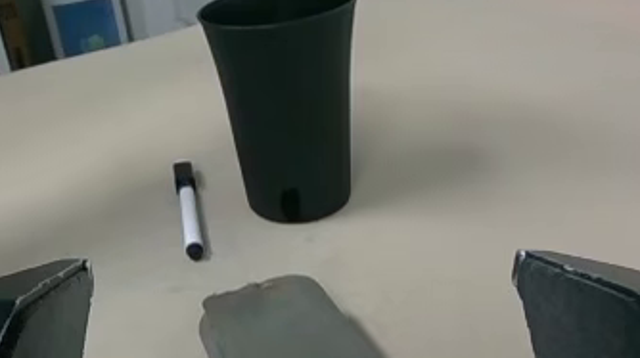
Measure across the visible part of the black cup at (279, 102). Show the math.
Real span ≈ 6.3 cm
Opposite edges: (227, 102), (349, 102)
Span in pixels = 349 - 227 = 122 px
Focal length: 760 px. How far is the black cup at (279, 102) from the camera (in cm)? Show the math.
Depth = focal length * real span / span in pixels = 760 * 6.3 / 122 = 39.2 cm
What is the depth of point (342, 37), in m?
0.368
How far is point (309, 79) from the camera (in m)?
0.368
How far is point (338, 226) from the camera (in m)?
0.396
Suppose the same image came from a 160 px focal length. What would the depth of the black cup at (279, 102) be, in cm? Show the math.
Depth = focal length * real span / span in pixels = 160 * 6.3 / 122 = 8.3 cm
